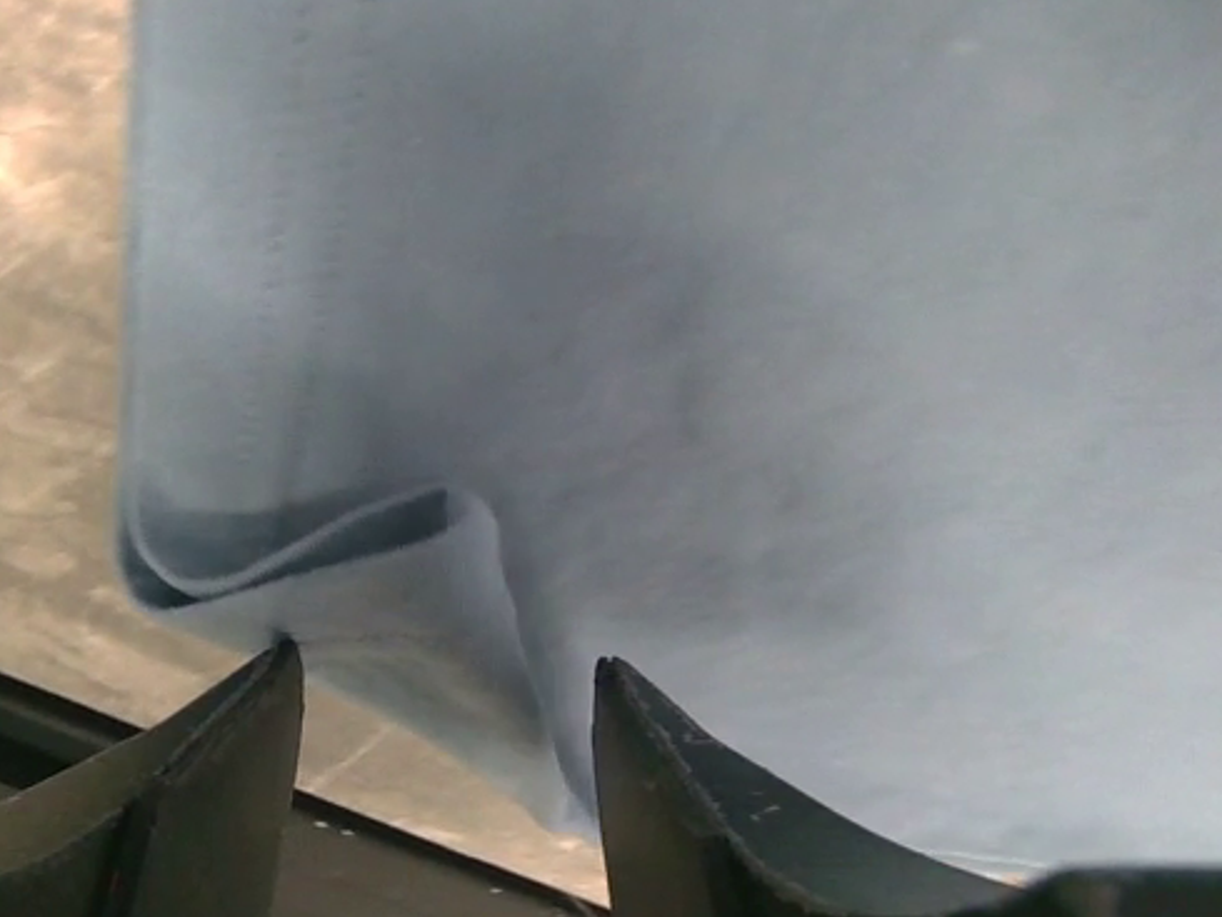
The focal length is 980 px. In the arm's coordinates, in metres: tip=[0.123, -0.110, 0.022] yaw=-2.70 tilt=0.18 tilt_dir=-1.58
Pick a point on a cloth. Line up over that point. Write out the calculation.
Cloth: at (778, 328)
Where the gripper would land: (442, 613)
Offset right in the picture ≈ 0.046 m
Offset up in the picture ≈ 0.049 m
Picture right, in the arm's axes = (cos(yaw), sin(yaw)) = (cos(-2.70), sin(-2.70)) = (-0.904, -0.427)
Picture up, in the arm's axes = (-sin(yaw), cos(yaw)) = (0.427, -0.904)
Move = offset right × picture right + offset up × picture up = 0.046 × (-0.904, -0.427) + 0.049 × (0.427, -0.904) = (-0.021, -0.064) m
Target = tip + move = (0.123, -0.110) + (-0.021, -0.064) = (0.102, -0.174) m
Distance to move = √((-0.021)² + (-0.064)²) = 0.067 m
Already lined up (within 0.02 m)? 0.067 ≥ 0.02, so no
